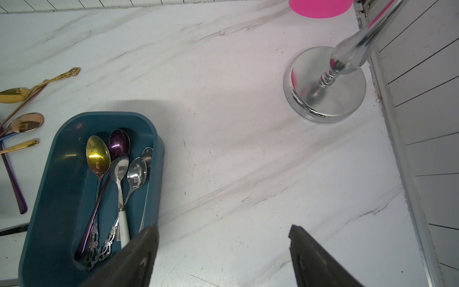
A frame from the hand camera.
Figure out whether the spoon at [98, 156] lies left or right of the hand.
left
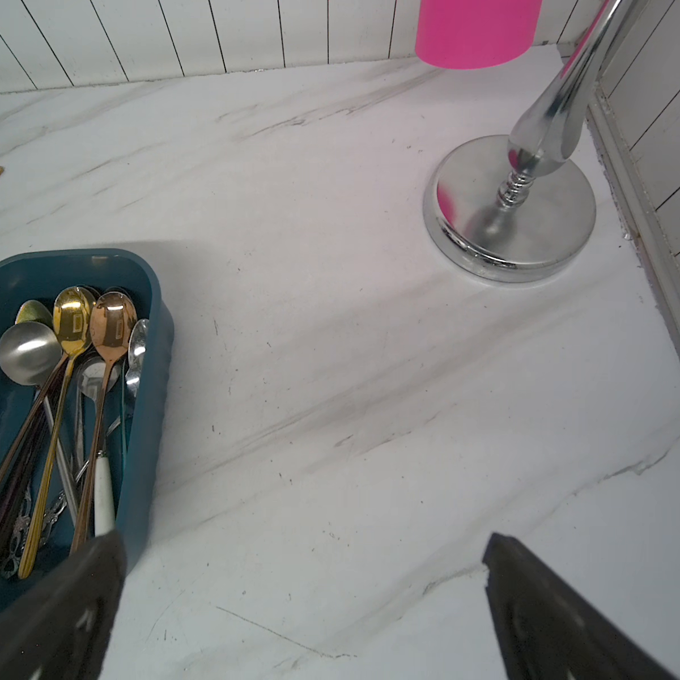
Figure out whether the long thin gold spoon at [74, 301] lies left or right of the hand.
left
